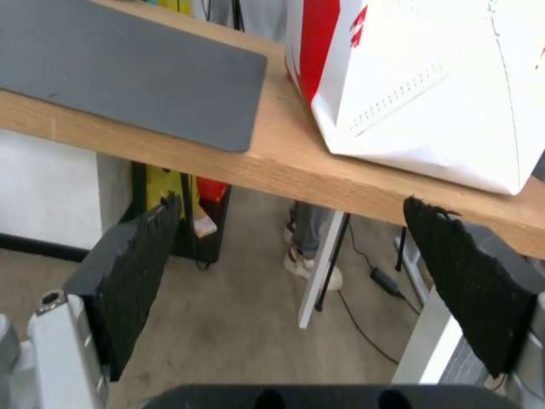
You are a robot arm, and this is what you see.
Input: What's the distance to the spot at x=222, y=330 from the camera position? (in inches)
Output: 39.3 in.
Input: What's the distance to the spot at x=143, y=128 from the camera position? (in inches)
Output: 7.7 in.
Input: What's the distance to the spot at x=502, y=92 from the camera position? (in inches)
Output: 8.6 in.
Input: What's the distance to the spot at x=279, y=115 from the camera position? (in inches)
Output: 11.2 in.
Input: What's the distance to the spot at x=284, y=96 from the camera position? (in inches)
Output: 13.7 in.
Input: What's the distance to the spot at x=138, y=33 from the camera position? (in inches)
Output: 15.6 in.
